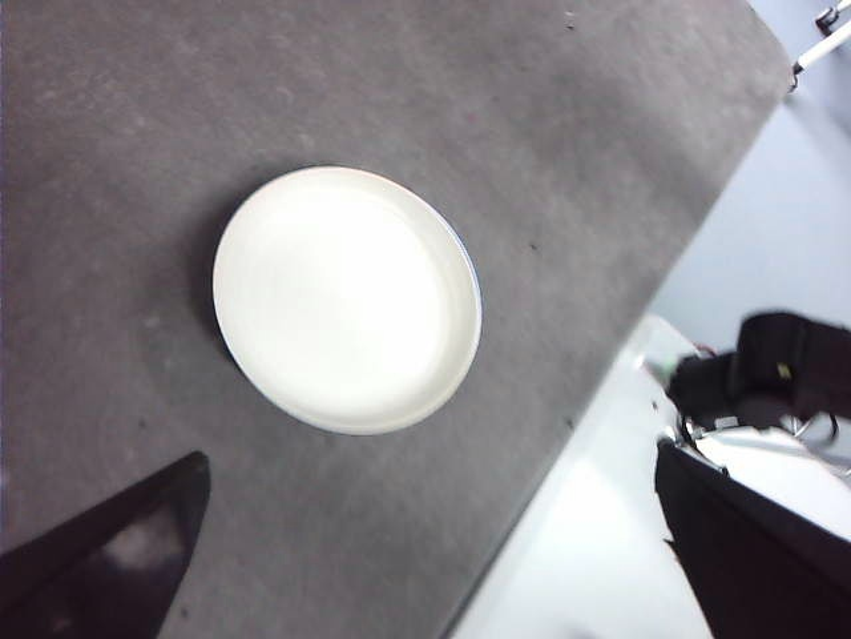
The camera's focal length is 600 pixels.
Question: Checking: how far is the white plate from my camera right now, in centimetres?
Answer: roughly 46.7 cm

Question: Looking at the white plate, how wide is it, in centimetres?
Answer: roughly 20.7 cm

